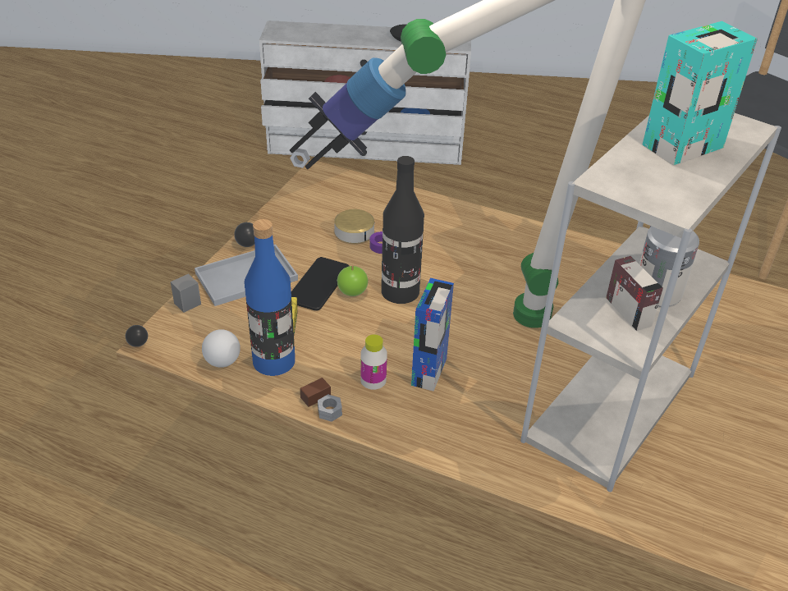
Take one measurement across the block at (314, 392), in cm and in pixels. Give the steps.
Actual size ~ 5.2 cm
Edge pixels: (302, 398), (329, 385)
Size in the image = sqrt((329 - 302)**2 + (398 - 385)**2) = 30 px
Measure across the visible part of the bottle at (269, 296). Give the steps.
Actual size ~ 7.3 cm
Edge pixels: (246, 299), (290, 295)
Size in the image = sqrt((290 - 246)**2 + (299 - 295)**2) = 44 px
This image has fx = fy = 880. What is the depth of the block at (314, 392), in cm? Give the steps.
Distance from the camera = focal length * actual size / size in the image = 880 * 5.2 / 30 = 152.5 cm
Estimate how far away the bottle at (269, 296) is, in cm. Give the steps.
Distance from the camera = focal length * actual size / size in the image = 880 * 7.3 / 44 = 146.0 cm
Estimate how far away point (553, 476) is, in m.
1.406
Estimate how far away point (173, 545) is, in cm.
206.6
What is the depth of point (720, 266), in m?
1.408
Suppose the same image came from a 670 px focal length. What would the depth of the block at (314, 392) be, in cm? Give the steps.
Distance from the camera = focal length * actual size / size in the image = 670 * 5.2 / 30 = 116.1 cm
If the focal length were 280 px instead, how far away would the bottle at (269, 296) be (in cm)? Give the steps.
Distance from the camera = focal length * actual size / size in the image = 280 * 7.3 / 44 = 46.5 cm
